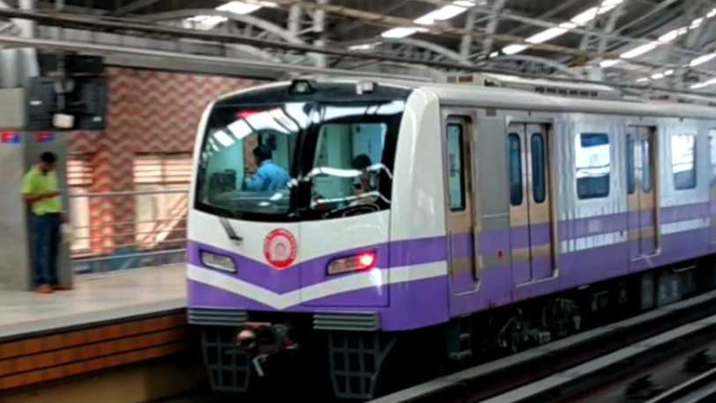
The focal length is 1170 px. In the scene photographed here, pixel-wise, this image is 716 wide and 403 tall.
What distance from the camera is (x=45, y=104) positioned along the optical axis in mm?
12860

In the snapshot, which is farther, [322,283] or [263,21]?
[263,21]

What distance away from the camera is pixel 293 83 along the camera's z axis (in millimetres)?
10029

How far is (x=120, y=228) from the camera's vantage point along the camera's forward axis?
22161 mm

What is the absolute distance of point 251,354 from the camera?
9.77 m

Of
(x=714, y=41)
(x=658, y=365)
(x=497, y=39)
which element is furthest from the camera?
(x=714, y=41)

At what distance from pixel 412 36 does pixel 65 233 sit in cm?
2111

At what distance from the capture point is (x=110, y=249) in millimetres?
16218

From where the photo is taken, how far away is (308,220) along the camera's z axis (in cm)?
961

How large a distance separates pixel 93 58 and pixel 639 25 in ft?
96.3

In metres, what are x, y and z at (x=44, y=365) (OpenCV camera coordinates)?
(-2.49, 1.30, 9.37)

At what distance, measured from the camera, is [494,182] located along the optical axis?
10.5 m

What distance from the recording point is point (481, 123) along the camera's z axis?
10327mm

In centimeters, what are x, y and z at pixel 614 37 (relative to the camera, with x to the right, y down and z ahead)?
(735, -469, 3342)

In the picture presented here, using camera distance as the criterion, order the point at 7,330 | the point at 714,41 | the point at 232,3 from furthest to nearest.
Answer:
1. the point at 714,41
2. the point at 232,3
3. the point at 7,330

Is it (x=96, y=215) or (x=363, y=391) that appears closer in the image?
(x=363, y=391)

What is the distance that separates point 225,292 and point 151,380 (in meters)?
1.35

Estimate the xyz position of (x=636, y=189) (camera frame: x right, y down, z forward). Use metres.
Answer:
(3.24, -0.14, 13.58)

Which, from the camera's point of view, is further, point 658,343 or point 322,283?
point 658,343

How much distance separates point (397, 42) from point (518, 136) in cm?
1878

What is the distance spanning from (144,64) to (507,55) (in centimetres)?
1694

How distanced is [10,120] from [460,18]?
21.6m

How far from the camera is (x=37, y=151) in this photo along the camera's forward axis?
13117 mm
